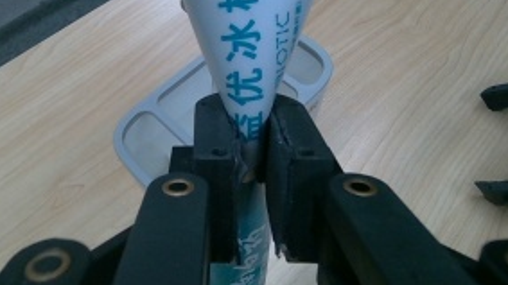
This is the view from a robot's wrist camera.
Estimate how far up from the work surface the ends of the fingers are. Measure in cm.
22.1
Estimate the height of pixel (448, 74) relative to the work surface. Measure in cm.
0.0
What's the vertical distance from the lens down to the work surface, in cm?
32.0
